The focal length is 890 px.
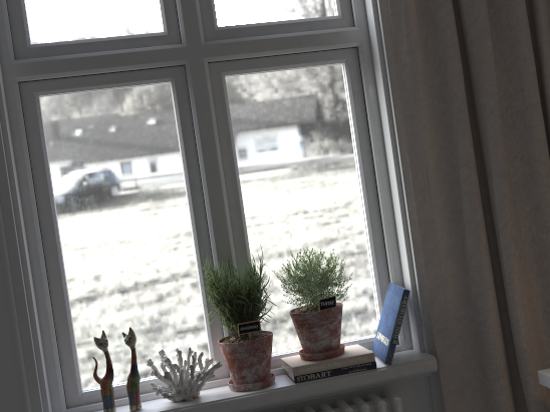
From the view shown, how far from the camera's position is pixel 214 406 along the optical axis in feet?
7.92

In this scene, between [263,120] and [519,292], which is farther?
[263,120]

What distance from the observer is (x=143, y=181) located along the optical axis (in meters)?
2.59

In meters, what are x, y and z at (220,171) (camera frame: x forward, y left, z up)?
(2.58, 0.16, 0.10)

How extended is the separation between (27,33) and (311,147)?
2.83 feet

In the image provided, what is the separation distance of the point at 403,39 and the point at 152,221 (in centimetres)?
89

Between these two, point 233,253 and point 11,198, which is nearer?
point 11,198

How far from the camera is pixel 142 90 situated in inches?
102

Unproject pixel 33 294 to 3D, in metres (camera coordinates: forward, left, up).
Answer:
(2.46, 0.65, -0.24)

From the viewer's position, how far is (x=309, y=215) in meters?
2.67

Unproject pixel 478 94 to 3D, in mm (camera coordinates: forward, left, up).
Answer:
(2488, -577, 317)

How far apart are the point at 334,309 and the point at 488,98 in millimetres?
735

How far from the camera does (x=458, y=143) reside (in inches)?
98.1

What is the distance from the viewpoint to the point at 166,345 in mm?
2603

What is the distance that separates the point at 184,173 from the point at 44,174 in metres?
0.38

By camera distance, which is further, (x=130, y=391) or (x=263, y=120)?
(x=263, y=120)

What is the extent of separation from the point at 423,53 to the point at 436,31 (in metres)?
0.07

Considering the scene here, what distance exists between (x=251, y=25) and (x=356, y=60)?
332 mm

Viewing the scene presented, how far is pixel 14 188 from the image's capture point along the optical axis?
241 centimetres

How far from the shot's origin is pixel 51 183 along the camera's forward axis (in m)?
2.53

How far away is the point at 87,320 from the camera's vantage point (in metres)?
2.57
